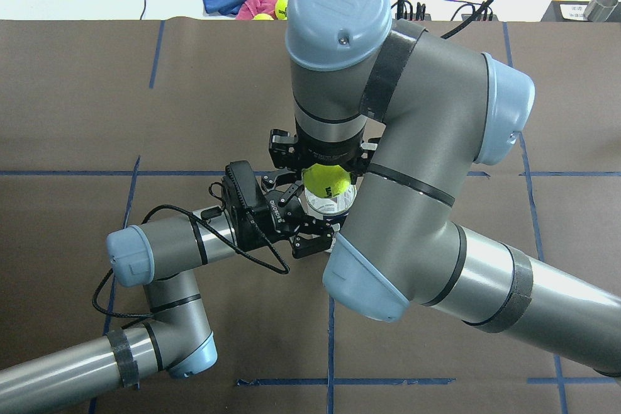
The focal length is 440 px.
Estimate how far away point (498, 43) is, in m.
1.021
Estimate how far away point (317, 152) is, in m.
0.467
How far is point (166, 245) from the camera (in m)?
0.555
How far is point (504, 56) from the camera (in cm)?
100.5
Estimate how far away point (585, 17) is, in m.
1.078
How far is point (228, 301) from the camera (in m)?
0.802
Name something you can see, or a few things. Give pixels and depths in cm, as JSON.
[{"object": "blue cloth", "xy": [229, 7], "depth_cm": 117.3}, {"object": "small metal cup", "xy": [595, 10], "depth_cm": 107.7}, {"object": "pink cloth", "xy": [258, 7], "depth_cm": 115.9}]
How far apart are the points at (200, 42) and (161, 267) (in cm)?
67.0
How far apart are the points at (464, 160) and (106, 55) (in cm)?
97.2
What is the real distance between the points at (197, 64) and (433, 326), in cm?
75.8
